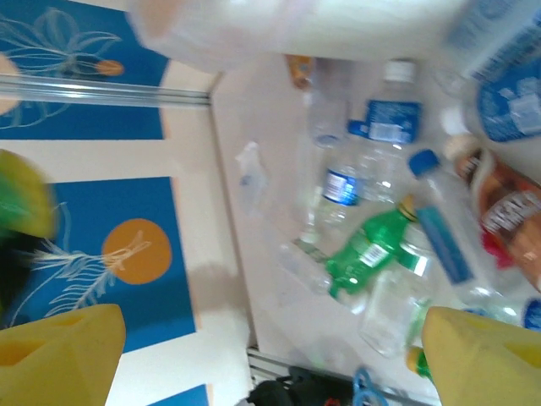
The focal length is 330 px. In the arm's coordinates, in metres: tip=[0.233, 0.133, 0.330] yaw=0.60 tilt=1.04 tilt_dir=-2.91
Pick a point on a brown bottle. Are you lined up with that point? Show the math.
Brown bottle: pixel (505, 196)
Spot straight below the gripper: right of the image
Error right in the image ~ -0.058 m
Error up in the image ~ 0.012 m
Image right, in the arm's axes = (cos(yaw), sin(yaw)) = (cos(0.60), sin(0.60)) = (0.825, 0.565)
Image up, in the arm's axes = (-sin(yaw), cos(yaw)) = (-0.565, 0.825)
Move = error right * image right + error up * image up = -0.058 * (0.825, 0.565) + 0.012 * (-0.565, 0.825) = (-0.055, -0.023) m
Target = tip + move = (0.233, 0.133) + (-0.055, -0.023) = (0.178, 0.110) m
Length of the move = sqrt((-0.055)**2 + (-0.023)**2) = 0.060 m
Lined up (within 0.02 m)? 0.060 >= 0.02, so no
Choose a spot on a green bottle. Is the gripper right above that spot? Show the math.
Green bottle: pixel (370, 249)
Spot straight below the gripper: right of the image
Error right in the image ~ -0.199 m
Error up in the image ~ -0.071 m
Image right, in the arm's axes = (cos(yaw), sin(yaw)) = (cos(0.60), sin(0.60)) = (0.825, 0.565)
Image up, in the arm's axes = (-sin(yaw), cos(yaw)) = (-0.565, 0.825)
Move = error right * image right + error up * image up = -0.199 * (0.825, 0.565) + (-0.071) * (-0.565, 0.825) = (-0.124, -0.171) m
Target = tip + move = (0.233, 0.133) + (-0.124, -0.171) = (0.109, -0.038) m
Length of the move = sqrt((-0.124)**2 + (-0.171)**2) = 0.211 m
Lined up (within 0.02 m)? 0.211 >= 0.02, so no
